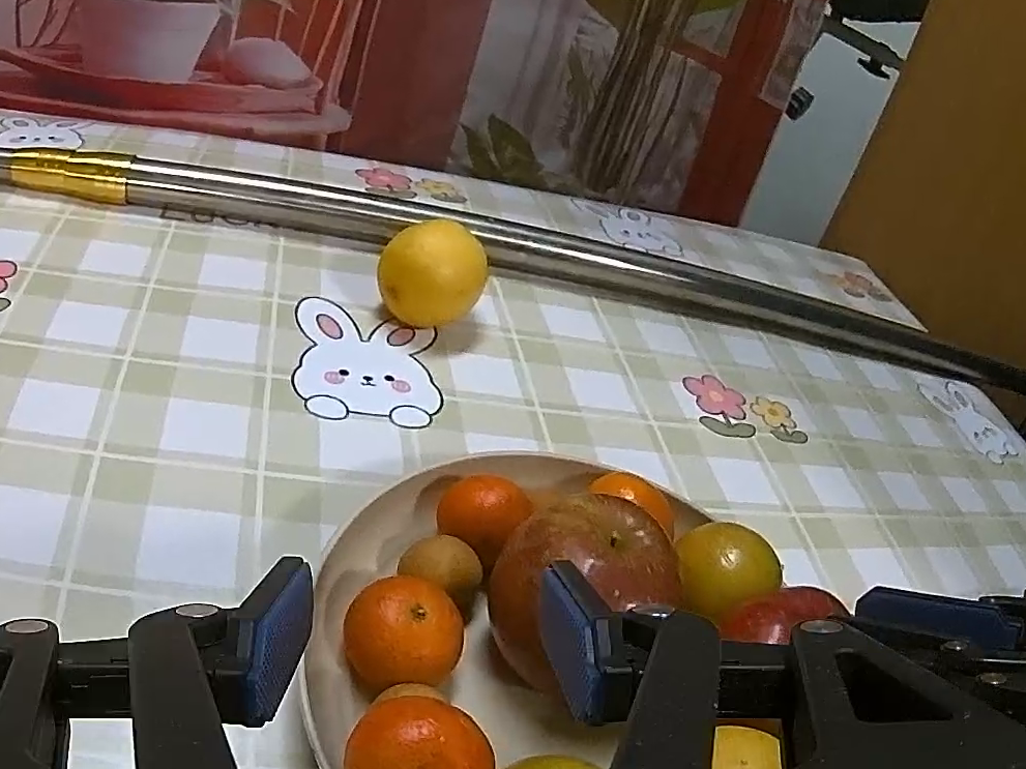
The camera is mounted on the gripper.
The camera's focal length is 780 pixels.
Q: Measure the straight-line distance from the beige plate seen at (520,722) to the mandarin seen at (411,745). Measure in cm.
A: 7.6 cm
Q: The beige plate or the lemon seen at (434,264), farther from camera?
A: the lemon
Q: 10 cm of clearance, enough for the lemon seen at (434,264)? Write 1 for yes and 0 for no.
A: 1
